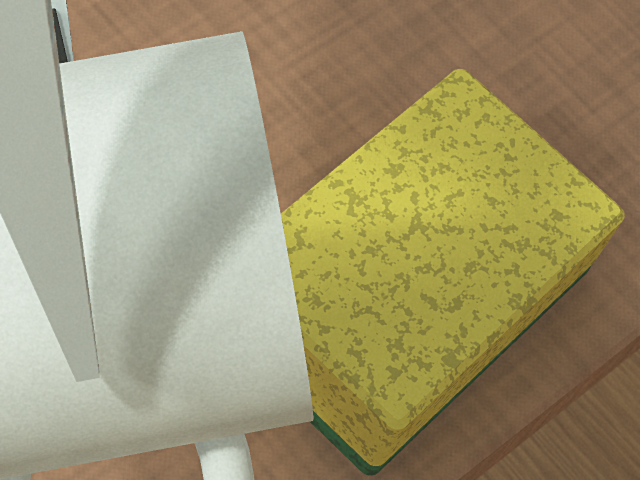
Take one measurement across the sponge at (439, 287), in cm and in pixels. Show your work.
Physical size ≈ 7.2 cm
Edges: (330, 173), (502, 353)
Size in pixels = √((502 - 330)² + (353 - 173)²) = 249 px
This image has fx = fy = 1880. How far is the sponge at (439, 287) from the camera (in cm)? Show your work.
Distance = focal length · physical size / size in pixels = 1880 · 7.2 / 249 = 54.4 cm
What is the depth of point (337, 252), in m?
0.51
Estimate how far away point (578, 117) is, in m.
0.59
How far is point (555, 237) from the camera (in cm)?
52.8
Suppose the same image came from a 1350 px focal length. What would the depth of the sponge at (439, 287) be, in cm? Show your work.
Distance = focal length · physical size / size in pixels = 1350 · 7.2 / 249 = 39.0 cm
